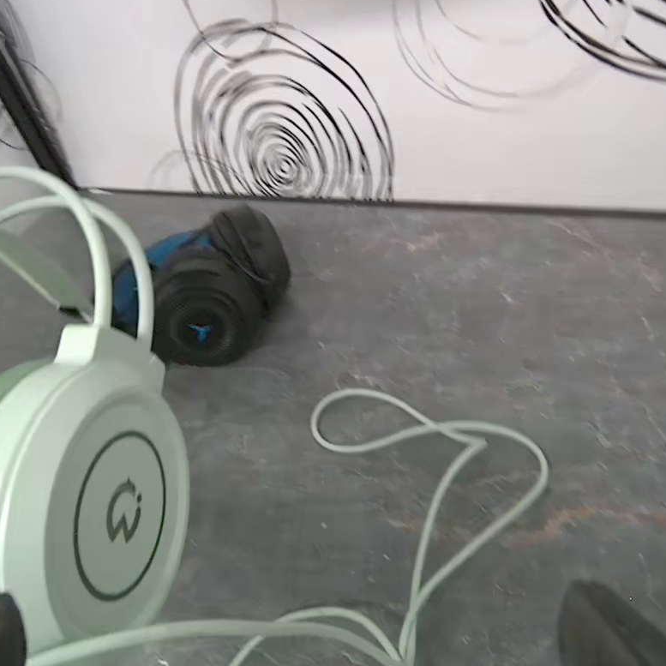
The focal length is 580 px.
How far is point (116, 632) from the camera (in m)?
0.194
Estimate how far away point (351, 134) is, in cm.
66.8
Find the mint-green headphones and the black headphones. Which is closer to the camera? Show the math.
Mint-green headphones: pixel (46, 515), depth ≈ 17.3 cm
Black headphones: pixel (218, 265), depth ≈ 48.4 cm
Depths: 17.3 < 48.4
Closer to the camera: mint-green headphones
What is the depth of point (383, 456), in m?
0.413
